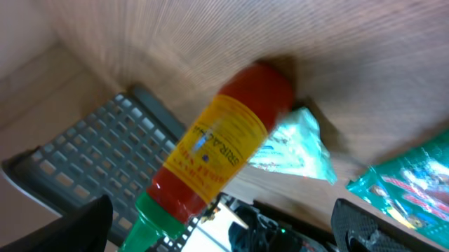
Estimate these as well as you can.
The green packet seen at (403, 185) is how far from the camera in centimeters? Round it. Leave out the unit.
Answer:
18
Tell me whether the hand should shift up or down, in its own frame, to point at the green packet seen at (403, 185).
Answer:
down
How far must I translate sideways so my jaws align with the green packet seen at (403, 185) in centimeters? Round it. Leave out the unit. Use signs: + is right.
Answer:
15
